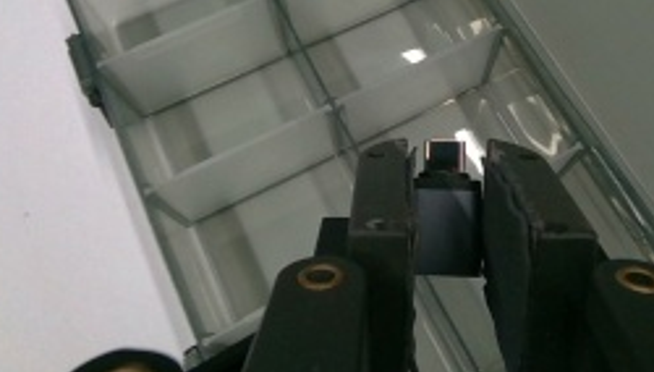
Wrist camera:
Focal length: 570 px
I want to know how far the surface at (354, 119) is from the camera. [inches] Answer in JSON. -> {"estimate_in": 7.7}
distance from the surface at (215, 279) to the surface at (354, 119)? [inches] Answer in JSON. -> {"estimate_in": 3.0}
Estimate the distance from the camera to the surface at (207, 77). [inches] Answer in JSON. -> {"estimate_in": 8.8}
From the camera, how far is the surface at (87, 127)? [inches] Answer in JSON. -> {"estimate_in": 9.2}
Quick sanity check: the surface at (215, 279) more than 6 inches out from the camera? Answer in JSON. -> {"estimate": true}
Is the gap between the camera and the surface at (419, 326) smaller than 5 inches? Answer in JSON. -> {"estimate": false}
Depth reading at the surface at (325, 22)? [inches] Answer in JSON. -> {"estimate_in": 8.8}
